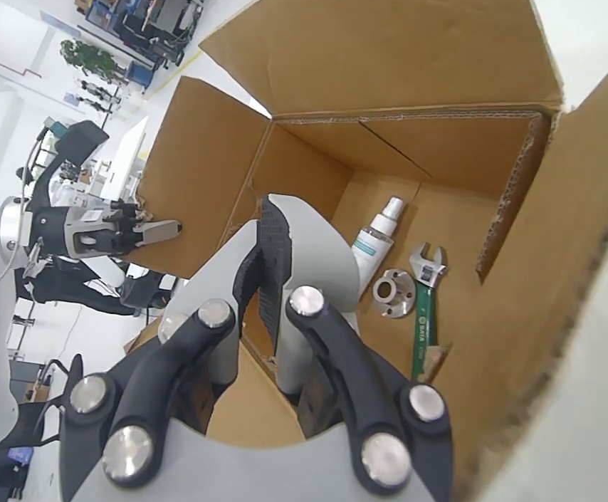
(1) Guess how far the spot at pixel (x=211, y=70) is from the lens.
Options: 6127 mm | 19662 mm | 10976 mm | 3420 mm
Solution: 3420 mm
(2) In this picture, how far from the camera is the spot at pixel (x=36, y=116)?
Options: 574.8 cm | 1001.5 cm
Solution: 574.8 cm
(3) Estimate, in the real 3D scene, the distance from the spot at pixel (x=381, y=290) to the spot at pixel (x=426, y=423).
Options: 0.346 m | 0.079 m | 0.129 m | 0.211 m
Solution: 0.346 m
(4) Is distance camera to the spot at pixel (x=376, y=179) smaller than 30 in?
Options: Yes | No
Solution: Yes
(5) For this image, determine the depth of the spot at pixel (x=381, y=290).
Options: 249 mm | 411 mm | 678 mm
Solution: 411 mm
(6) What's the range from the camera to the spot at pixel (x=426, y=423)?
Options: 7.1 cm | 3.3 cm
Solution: 7.1 cm
